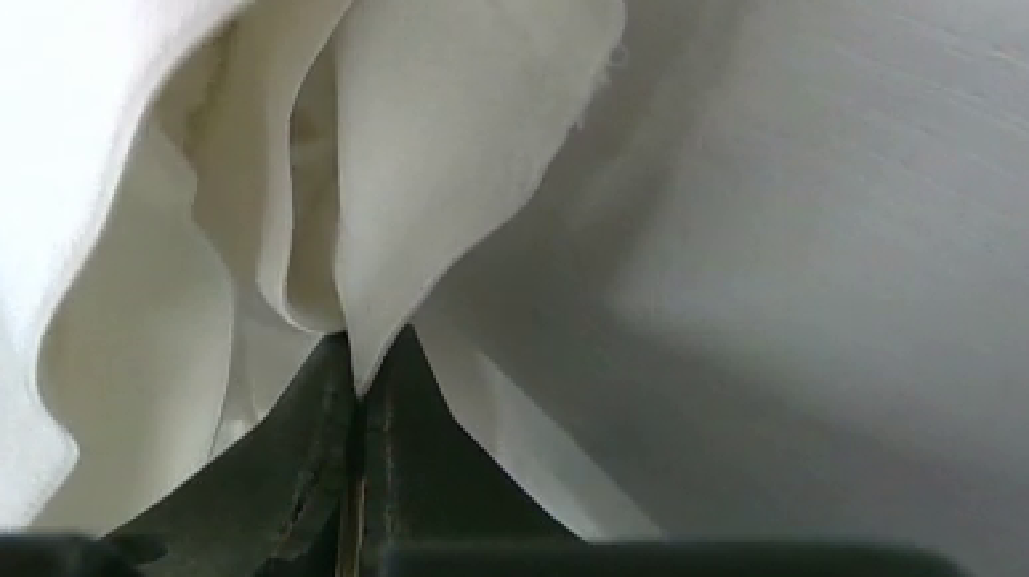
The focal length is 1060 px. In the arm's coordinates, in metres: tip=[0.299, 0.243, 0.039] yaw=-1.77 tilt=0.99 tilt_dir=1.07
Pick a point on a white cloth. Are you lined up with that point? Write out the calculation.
White cloth: pixel (166, 22)
Spot straight below the gripper: (436, 321)
Error right in the image ≈ 0.011 m (as if seen from straight overhead; perspective puts the point's pixel left of the landing spot)
Error up in the image ≈ 0.061 m
Image right, in the arm's axes = (cos(yaw), sin(yaw)) = (cos(-1.77), sin(-1.77)) = (-0.198, -0.980)
Image up, in the arm's axes = (-sin(yaw), cos(yaw)) = (0.980, -0.198)
Move = error right * image right + error up * image up = 0.011 * (-0.198, -0.980) + 0.061 * (0.980, -0.198) = (0.058, -0.023) m
Goal = tip + move = (0.299, 0.243) + (0.058, -0.023) = (0.357, 0.220) m
Length of the move = sqrt(0.058^2 + (-0.023)^2) = 0.062 m
Lined up (within 0.02 m)? 0.062 >= 0.02, so no
